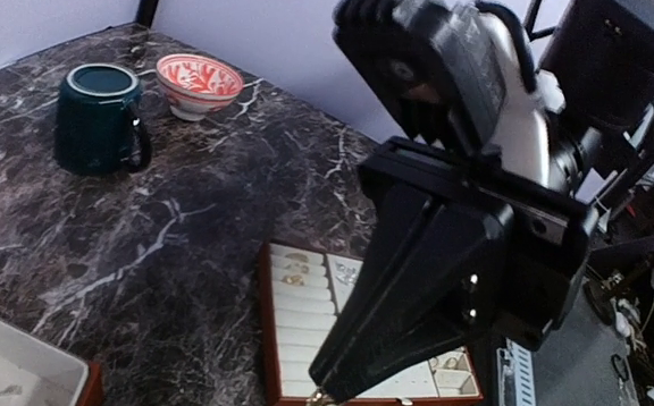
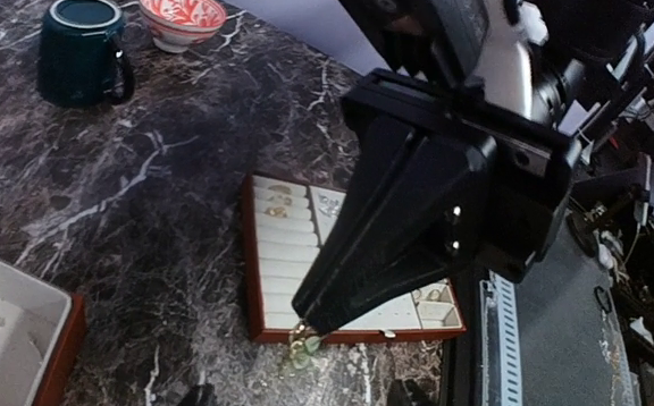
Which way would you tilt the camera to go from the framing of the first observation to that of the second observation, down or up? Down.
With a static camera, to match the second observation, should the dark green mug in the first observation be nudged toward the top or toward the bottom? Toward the top.
